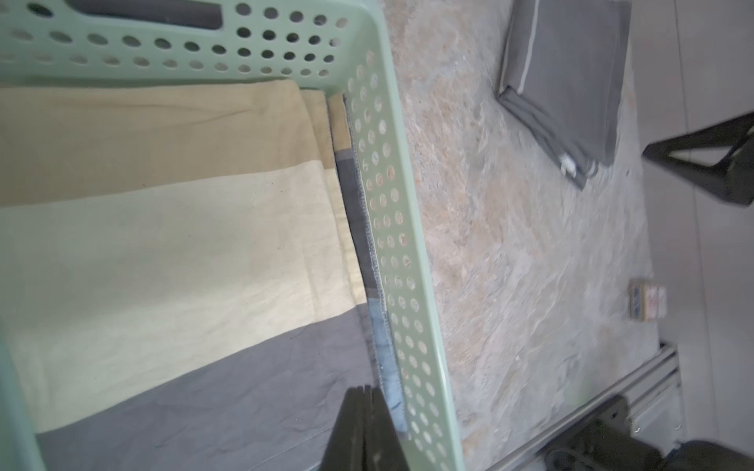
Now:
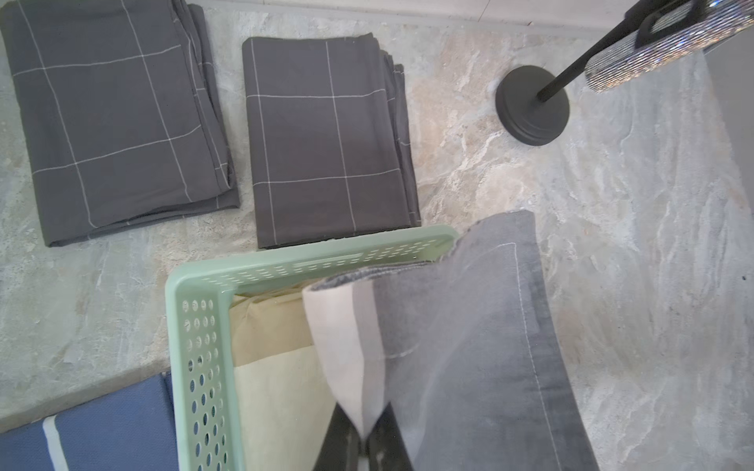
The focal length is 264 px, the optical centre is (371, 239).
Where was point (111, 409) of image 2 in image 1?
out of view
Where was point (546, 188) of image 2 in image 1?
[482, 46]
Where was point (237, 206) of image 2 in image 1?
out of view
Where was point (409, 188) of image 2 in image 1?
out of view
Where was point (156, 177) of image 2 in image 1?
out of view
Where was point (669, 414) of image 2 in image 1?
[570, 288]
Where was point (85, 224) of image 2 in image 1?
out of view
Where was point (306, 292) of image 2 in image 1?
moved
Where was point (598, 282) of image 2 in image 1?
[524, 160]
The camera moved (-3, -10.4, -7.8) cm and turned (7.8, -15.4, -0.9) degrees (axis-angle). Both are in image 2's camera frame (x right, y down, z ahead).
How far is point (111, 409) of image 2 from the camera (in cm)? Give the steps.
Same point in image 1: out of view, so can't triangulate
Depth ≈ 23.3 cm
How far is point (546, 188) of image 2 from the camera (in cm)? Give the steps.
Same point in image 1: (482, 46)
Lens distortion: small, but non-square pixels can throw off triangulation
Depth ≈ 36.9 cm
